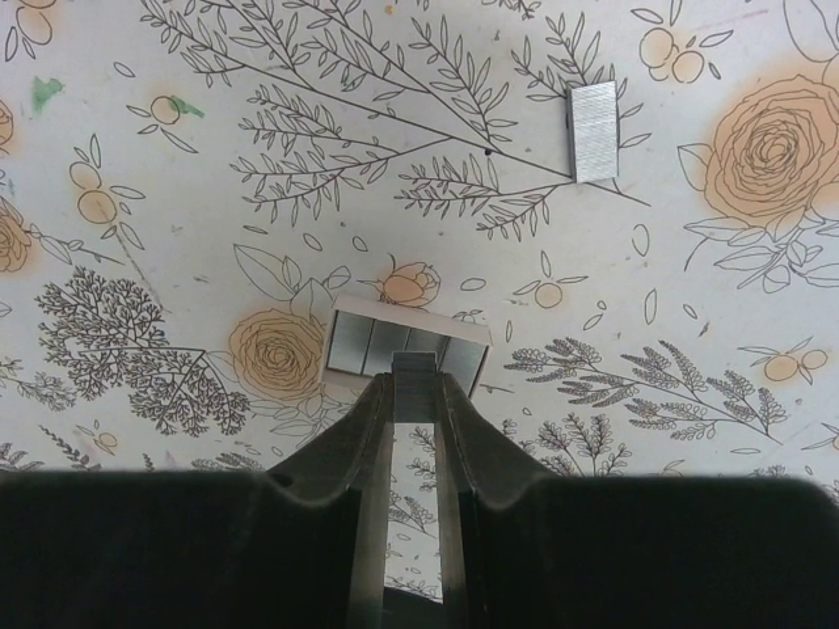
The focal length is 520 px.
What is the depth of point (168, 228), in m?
0.17
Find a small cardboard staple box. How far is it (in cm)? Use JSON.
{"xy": [369, 330], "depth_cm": 17.5}
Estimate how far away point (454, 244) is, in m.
0.17
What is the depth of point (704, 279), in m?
0.17
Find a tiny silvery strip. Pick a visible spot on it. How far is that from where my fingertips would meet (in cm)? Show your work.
Where the fingertips would meet: at (415, 386), depth: about 14.9 cm
Tiny silvery strip: at (593, 105), depth: about 14.3 cm
Forward = object depth - fingertip depth = 14.3 - 14.9 = -0.6 cm
Right of the fingertips: about 5.0 cm
Down from the fingertips: about -7.9 cm
Total distance = sqrt(forward^2 + right^2 + down^2) = sqrt((-0.6)^2 + 5.0^2 + (-7.9)^2) = 9.4 cm
